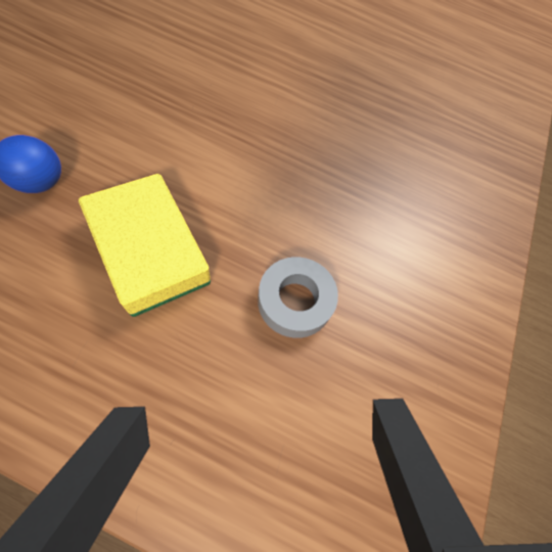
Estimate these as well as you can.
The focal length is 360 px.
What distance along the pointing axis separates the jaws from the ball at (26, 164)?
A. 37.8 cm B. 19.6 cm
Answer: B.
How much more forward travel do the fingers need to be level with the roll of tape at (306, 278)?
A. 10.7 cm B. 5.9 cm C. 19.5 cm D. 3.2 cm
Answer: C.
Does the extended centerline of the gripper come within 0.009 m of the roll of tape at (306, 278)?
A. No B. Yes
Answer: A.
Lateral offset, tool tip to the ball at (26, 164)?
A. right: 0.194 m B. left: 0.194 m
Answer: B.
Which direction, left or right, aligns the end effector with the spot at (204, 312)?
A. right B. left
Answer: B.
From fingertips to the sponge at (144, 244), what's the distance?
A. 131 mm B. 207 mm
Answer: B.
